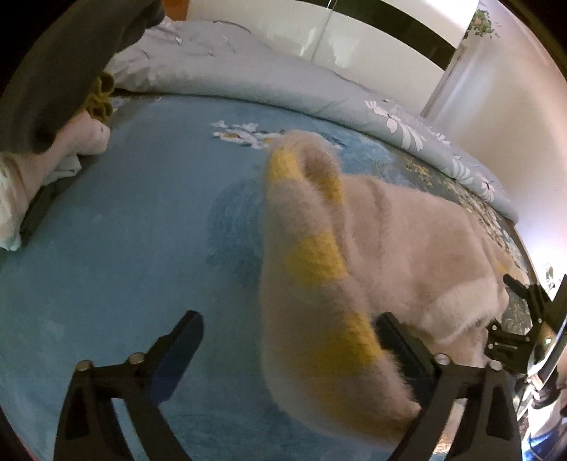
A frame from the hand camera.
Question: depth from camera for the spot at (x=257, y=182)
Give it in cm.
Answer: 25.0 centimeters

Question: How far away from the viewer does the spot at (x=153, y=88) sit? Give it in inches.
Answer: 13.5 inches

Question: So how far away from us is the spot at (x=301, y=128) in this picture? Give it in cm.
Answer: 38.0 centimeters

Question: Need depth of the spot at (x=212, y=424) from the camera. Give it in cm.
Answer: 10.3 centimeters

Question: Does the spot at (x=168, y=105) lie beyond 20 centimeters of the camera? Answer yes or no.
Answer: yes

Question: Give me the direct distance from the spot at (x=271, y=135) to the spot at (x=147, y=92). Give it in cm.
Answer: 37.6 centimeters

